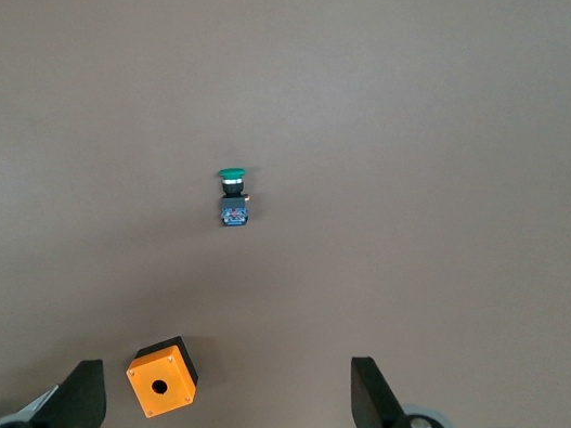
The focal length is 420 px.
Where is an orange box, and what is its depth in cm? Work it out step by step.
Position in the image: (161, 376)
Opposite edges: (151, 346), (172, 410)
Apparent size = √((172 - 151)² + (410 - 346)²) = 67 px
True size ≈ 9.6 cm
Distance = focal length × true size / apparent size = 420 × 9.6 / 67 = 60.2 cm
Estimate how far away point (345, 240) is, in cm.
61.8
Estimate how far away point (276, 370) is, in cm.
65.3
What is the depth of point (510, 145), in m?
0.593
